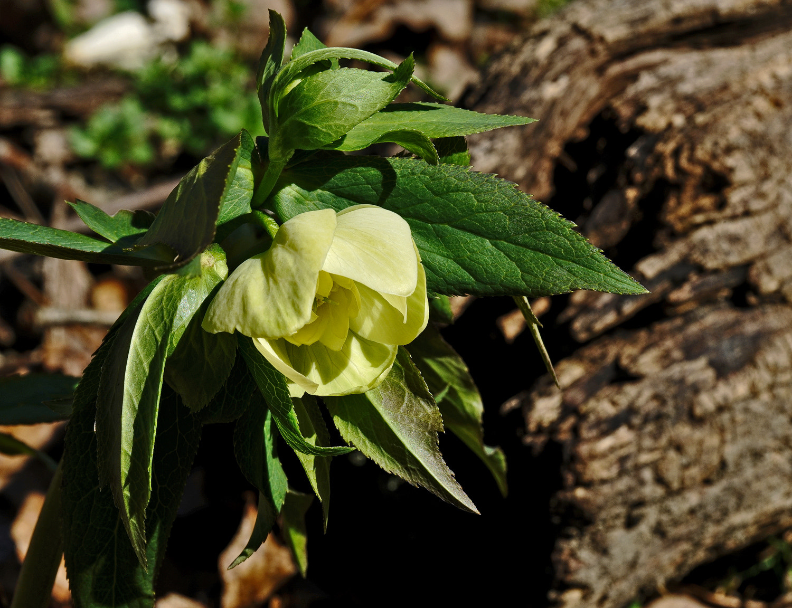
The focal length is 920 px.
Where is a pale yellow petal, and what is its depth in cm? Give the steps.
Location: (332, 365)
Endpoints: (267, 359), (390, 367)
Size in pixels = √((390 - 267)² + (367 - 359)²) = 123 px
Physical size ≈ 3.2 cm
Depth = focal length · physical size / size in pixels = 920 · 3.2 / 123 = 23.9 cm
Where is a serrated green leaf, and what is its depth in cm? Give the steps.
Location: (460, 226)
Endpoints: (289, 169), (644, 289)
Size in pixels = √((644 - 289)² + (289 - 169)²) = 375 px
Physical size ≈ 10.0 cm
Depth = focal length · physical size / size in pixels = 920 · 10.0 / 375 = 24.5 cm
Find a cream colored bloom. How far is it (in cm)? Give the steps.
Location: (329, 298)
Endpoints: (206, 330), (420, 262)
Size in pixels = √((420 - 206)² + (330 - 262)²) = 225 px
Physical size ≈ 5.5 cm
Depth = focal length · physical size / size in pixels = 920 · 5.5 / 225 = 22.5 cm
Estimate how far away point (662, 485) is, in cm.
36.4
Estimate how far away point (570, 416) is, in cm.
35.8
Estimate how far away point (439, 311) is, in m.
0.294
